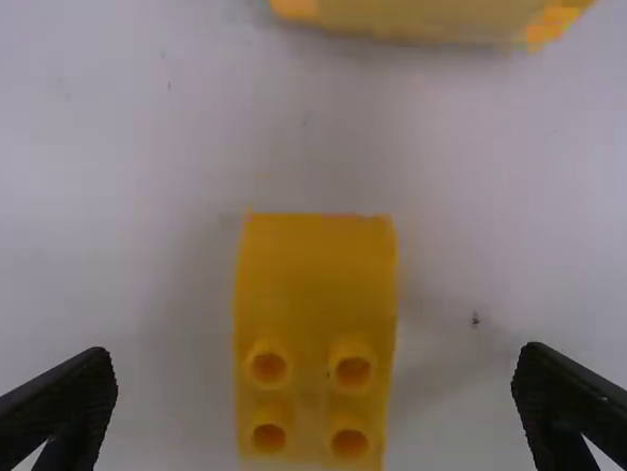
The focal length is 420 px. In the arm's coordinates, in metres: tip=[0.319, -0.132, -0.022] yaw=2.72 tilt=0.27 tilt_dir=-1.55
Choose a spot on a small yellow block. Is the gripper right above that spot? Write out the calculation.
Small yellow block: at (316, 289)
Spot straight below the gripper: (315, 369)
Offset right in the picture ≈ 0.001 m
Offset up in the picture ≈ 0.024 m
Picture right, in the arm's axes = (cos(yaw), sin(yaw)) = (cos(2.72), sin(2.72)) = (-0.912, 0.409)
Picture up, in the arm's axes = (-sin(yaw), cos(yaw)) = (-0.409, -0.912)
Move = offset right * picture right + offset up * picture up = 0.001 * (-0.912, 0.409) + 0.024 * (-0.409, -0.912) = (-0.011, -0.021) m
Goal = tip + move = (0.319, -0.132) + (-0.011, -0.021) = (0.308, -0.153) m
Length of the move = sqrt((-0.011)^2 + (-0.021)^2) = 0.024 m
Lined up (within 0.02 m)? 0.024 >= 0.02, so no
